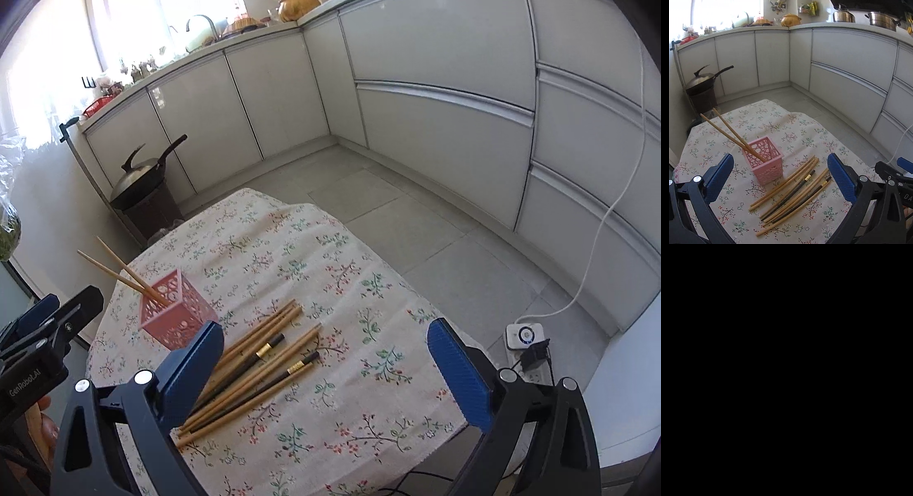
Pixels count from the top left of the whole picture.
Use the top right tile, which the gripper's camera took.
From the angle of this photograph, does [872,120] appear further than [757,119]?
Yes

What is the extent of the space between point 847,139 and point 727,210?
81.5cm

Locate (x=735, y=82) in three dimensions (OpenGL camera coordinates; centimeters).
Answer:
(-57.3, 42.0, -107.6)

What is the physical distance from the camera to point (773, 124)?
0.451 meters

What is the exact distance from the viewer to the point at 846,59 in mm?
649

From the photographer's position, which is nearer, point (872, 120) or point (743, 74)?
point (872, 120)

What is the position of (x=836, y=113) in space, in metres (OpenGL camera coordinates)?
(0.402, 0.075, -0.968)

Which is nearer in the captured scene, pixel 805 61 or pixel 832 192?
pixel 832 192

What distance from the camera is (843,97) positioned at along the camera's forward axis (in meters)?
0.808

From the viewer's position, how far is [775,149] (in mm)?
253

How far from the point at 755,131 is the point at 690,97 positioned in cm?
75.5

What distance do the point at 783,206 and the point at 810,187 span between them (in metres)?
0.083

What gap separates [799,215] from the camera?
8.15 inches

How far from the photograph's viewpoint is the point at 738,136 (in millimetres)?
238

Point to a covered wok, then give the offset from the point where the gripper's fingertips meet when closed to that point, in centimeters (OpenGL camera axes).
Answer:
[702, 81], offset (-64.2, 34.9, -51.0)

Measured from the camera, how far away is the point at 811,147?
0.374 metres

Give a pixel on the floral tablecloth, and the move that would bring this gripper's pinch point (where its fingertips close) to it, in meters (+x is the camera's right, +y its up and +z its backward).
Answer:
[800,131], offset (0.046, 0.000, -0.303)

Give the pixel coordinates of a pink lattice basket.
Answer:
(765, 161)

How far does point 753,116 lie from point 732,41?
35.00 inches

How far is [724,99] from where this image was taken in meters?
1.103
